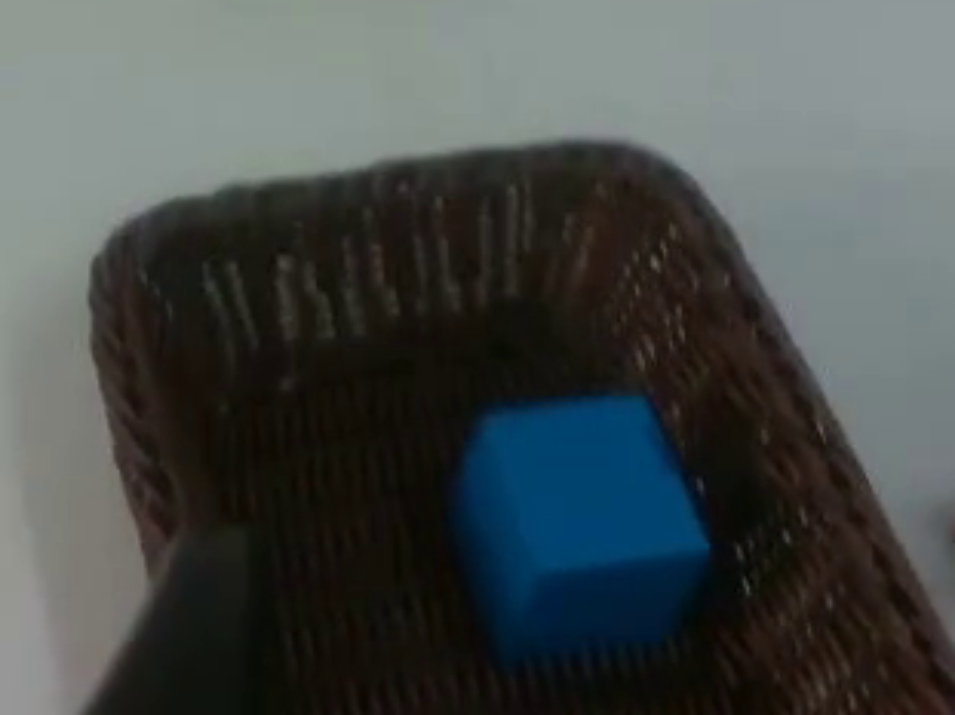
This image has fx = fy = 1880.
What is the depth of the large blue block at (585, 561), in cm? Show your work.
Real span: about 7.4 cm
Edge pixels: (559, 401), (602, 661)
Span in the image = sqrt((602 - 559)^2 + (661 - 401)^2) = 264 px
Distance from the camera = focal length * real span / span in the image = 1880 * 7.4 / 264 = 52.7 cm
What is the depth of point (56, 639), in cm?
54.4
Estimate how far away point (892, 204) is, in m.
0.675
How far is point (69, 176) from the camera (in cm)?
67.1
